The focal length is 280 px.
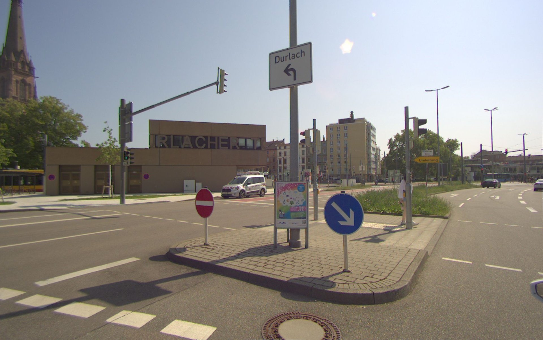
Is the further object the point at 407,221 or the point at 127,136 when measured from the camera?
the point at 127,136

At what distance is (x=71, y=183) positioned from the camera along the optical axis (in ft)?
90.6

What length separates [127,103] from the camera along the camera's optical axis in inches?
681

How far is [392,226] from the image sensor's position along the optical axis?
8367mm

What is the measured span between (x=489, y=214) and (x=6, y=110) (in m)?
90.6

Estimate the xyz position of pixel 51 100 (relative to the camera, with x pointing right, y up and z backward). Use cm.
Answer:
(-5060, 1571, -6347)

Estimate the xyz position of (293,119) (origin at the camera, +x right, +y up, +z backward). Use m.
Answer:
(0.39, 1.00, -5.56)

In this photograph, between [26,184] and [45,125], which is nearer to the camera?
[26,184]

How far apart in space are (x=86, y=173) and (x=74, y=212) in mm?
19953

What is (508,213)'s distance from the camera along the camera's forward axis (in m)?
11.8

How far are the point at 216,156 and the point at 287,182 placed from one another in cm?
2696

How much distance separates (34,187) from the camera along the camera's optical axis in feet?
130

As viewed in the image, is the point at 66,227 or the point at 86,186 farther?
the point at 86,186

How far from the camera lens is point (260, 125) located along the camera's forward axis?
33117 millimetres

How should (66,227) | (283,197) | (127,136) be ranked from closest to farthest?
(283,197) → (66,227) → (127,136)

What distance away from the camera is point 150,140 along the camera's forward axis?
2949 cm

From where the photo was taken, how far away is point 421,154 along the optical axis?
1556 cm

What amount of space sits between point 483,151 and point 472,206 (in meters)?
44.5

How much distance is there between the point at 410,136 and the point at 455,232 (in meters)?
2.81

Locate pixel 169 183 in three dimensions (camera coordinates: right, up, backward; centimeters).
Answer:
(-1123, -121, -2996)

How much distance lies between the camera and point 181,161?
99.6 feet

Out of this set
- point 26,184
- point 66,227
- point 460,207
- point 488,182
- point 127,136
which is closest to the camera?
point 66,227

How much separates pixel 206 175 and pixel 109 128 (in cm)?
1126
